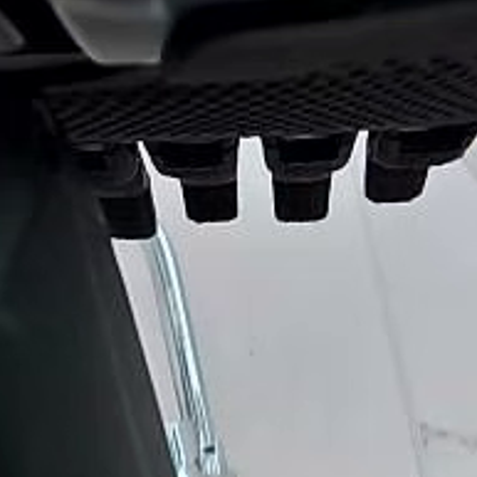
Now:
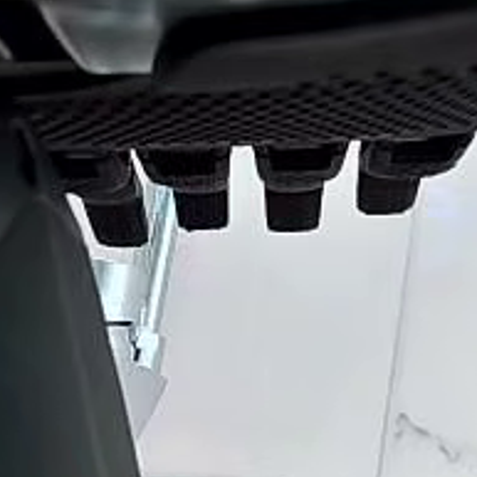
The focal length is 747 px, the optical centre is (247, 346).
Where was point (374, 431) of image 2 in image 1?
[406, 446]
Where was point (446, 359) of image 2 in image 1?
[441, 372]
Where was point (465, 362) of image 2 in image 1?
[457, 370]
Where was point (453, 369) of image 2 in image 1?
[449, 378]
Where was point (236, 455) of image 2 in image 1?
out of view
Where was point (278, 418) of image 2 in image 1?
[330, 459]
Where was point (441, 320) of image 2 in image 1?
[426, 342]
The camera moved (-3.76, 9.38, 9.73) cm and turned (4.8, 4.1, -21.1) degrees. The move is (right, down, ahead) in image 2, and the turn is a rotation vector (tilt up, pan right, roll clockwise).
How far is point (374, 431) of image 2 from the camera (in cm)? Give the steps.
Match in image 1: (406, 446)
Lens distortion: small
Corrected for the turn = (406, 446) rotated by (-4.8, -4.1, 21.1) degrees = (296, 549)
Shift in y = 549 - 431 = 118 px
Pixels from centre = 549 - 346 = 203 px
Depth = (focal length * move down - pixels from centre * move ahead) / shift = (747 * 9.38 - 203 * 9.73) / 118 = (7006.86 - 1975.19) / 118 = 5031.67 / 118 = 42.6 cm
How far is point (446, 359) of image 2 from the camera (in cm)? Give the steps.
Match in image 1: (441, 372)
Lens distortion: small
Corrected for the turn = (441, 372) rotated by (-4.8, -4.1, 21.1) degrees = (354, 491)
Shift in y = 491 - 359 = 132 px
Pixels from centre = 491 - 346 = 145 px
Depth = (focal length * move down - pixels from centre * move ahead) / shift = (747 * 9.38 - 145 * 9.73) / 132 = (7006.86 - 1410.85) / 132 = 5596.01 / 132 = 42.4 cm
